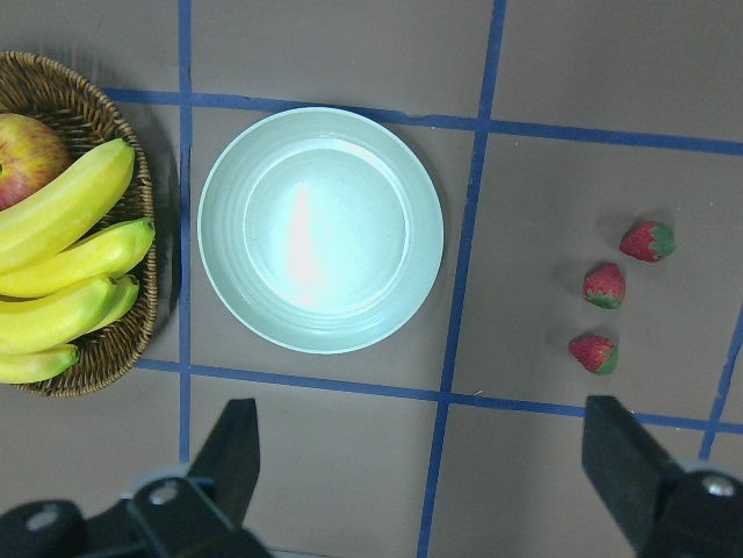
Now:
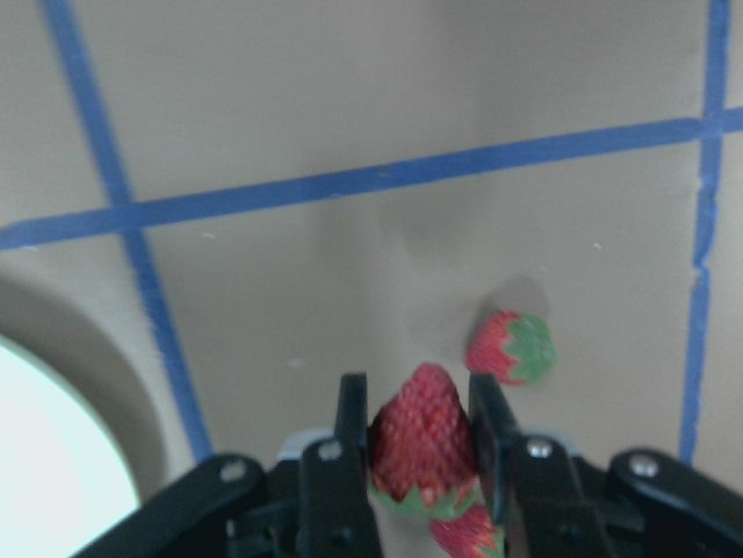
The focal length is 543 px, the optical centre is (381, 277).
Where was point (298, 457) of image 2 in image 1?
on the gripper
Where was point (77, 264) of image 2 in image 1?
[450, 142]
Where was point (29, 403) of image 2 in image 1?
[404, 203]
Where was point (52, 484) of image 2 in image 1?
[393, 252]
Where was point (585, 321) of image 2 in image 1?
[692, 245]
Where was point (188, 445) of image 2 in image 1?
[461, 254]
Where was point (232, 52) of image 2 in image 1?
[559, 61]
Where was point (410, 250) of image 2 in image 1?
[610, 178]
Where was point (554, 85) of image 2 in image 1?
[707, 111]
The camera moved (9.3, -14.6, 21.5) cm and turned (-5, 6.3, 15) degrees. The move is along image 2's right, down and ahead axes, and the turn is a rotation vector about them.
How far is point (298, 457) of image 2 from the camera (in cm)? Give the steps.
In image 1: it moves with the camera, so can't triangulate
Estimated depth ≈ 11.3 cm
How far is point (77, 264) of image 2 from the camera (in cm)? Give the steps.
In image 1: (450, 142)
Lens distortion: small
Corrected for the turn = (450, 142) rotated by (5, -6.3, -15) degrees = (347, 86)
Parallax in x = 347 - 77 = 270 px
Pixels from centre = 347 - 381 = -34 px
Depth = (focal length · move right - pixels from centre · move ahead) / parallax = (543 · 9.3 - (-34) · 21.5) / 270 = (5049.9 - (-731)) / 270 = 5780.9 / 270 = 21.4 cm
